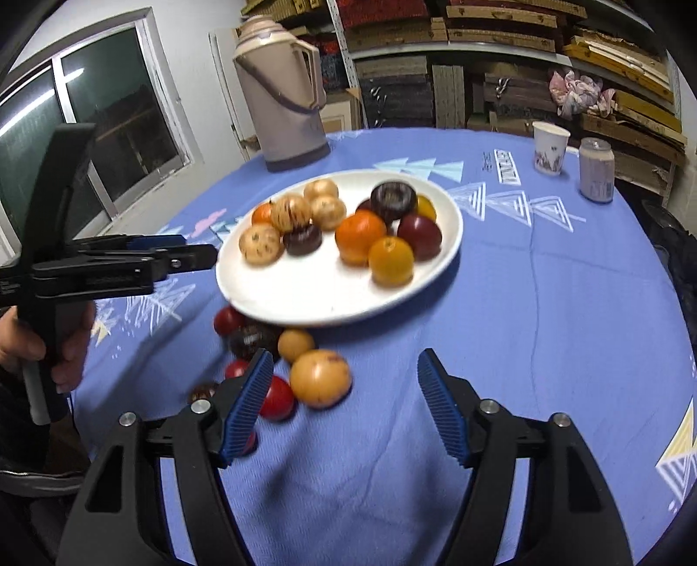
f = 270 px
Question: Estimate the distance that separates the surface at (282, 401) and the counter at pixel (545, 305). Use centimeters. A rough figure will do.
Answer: 22 centimetres

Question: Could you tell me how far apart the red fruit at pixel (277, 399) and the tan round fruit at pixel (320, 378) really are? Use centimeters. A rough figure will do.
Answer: 3 centimetres

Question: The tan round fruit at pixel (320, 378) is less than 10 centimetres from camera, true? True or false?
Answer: false

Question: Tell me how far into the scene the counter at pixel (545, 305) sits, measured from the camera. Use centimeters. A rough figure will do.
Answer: 18 centimetres

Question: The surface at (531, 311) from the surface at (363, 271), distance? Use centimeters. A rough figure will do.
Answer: 15 centimetres

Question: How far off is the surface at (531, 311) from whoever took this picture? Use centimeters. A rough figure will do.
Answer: 18 centimetres

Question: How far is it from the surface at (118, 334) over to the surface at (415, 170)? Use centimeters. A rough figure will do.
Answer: 52 centimetres

